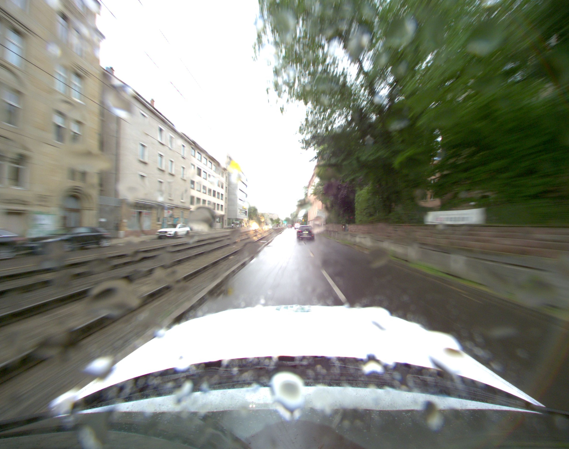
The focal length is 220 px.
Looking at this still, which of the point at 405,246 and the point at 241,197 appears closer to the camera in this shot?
the point at 405,246

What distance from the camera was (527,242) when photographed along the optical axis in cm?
554

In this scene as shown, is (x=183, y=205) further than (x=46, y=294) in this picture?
Yes

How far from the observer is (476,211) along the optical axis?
7632mm

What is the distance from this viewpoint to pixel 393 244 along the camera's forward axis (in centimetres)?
902

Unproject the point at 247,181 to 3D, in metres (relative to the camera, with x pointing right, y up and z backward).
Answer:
(-13.22, 15.47, -78.81)

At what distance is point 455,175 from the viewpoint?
898 cm

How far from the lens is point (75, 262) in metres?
7.74

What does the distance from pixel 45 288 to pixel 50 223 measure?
14977mm

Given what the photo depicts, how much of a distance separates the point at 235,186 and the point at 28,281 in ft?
198

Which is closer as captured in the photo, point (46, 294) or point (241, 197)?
point (46, 294)

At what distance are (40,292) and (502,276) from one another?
9629mm

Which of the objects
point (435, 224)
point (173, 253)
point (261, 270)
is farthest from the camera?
point (173, 253)

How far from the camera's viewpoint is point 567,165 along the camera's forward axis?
6.11 m

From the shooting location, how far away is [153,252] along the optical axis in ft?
38.0

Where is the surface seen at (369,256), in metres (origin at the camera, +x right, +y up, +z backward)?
(4.02, -1.47, -10.18)

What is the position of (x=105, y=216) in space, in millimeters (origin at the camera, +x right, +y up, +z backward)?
(-17620, 826, -22004)

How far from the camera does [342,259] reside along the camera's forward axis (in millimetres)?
9416

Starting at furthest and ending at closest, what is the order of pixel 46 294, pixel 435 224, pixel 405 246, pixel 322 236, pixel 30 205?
1. pixel 322 236
2. pixel 30 205
3. pixel 435 224
4. pixel 405 246
5. pixel 46 294

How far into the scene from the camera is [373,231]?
1631cm

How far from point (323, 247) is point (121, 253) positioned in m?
11.0

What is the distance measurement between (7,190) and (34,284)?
1340cm

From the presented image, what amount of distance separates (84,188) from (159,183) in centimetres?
1048
